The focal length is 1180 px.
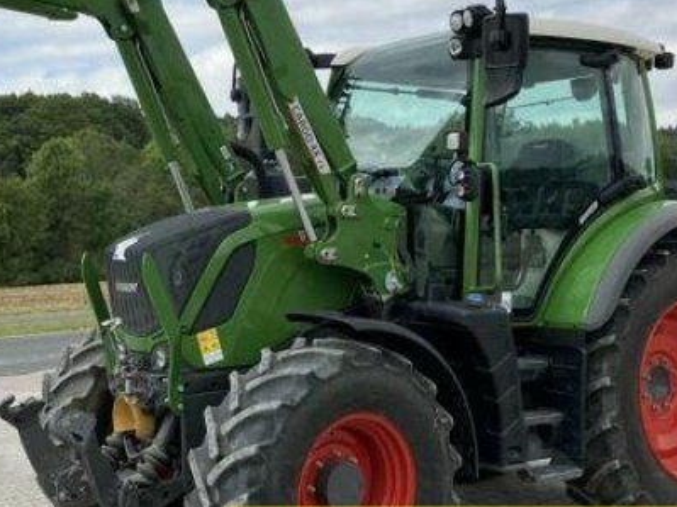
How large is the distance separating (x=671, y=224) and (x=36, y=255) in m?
40.8

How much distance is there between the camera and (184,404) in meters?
5.18

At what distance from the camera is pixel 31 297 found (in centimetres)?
3399

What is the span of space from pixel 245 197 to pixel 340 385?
1882 millimetres

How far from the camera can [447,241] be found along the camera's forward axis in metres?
5.84

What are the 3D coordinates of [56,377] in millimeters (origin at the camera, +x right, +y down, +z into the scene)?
(-1463, 642, 6123)

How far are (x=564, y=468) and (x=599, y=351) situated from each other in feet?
1.92

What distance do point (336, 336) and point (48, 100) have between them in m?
57.1

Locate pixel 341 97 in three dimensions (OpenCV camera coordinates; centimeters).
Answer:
(2, -87, 656)

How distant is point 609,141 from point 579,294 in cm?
113

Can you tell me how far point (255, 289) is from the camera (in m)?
5.32

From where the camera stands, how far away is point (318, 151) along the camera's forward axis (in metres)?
5.36

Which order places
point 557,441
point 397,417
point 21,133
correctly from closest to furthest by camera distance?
1. point 397,417
2. point 557,441
3. point 21,133

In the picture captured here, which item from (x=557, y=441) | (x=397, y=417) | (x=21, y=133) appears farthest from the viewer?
(x=21, y=133)

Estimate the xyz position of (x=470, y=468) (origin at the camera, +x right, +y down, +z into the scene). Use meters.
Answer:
(0.59, 0.96, 5.44)

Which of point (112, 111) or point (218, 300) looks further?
point (112, 111)

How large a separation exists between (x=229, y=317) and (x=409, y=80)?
5.84 feet

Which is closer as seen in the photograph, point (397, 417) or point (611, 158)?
point (397, 417)

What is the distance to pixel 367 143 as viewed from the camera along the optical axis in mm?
6240

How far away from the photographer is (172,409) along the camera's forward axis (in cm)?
519

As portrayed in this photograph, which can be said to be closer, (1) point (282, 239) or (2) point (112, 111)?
(1) point (282, 239)

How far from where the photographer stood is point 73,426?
561 centimetres

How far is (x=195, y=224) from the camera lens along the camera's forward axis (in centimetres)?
540
